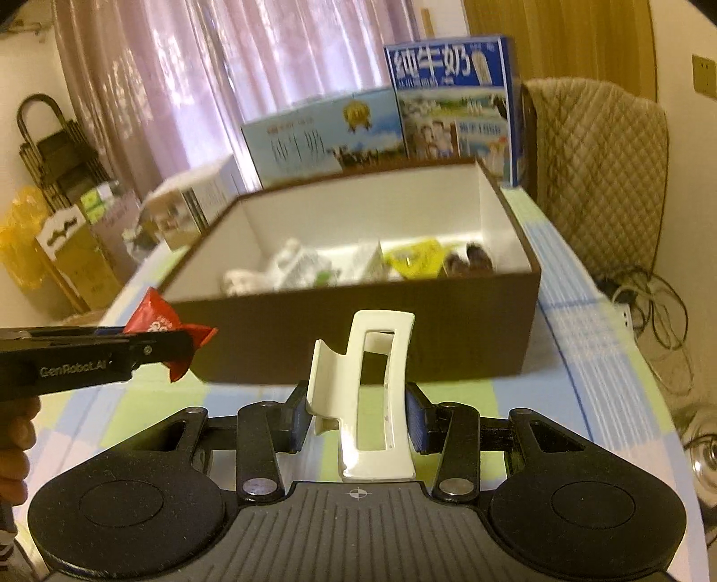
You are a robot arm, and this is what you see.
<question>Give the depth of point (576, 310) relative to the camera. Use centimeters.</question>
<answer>30.9</answer>
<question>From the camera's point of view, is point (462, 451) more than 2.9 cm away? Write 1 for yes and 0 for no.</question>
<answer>1</answer>
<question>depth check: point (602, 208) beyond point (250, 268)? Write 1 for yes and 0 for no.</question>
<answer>1</answer>
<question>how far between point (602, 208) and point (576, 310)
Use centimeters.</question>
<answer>50.2</answer>
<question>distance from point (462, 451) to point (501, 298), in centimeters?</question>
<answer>16.8</answer>
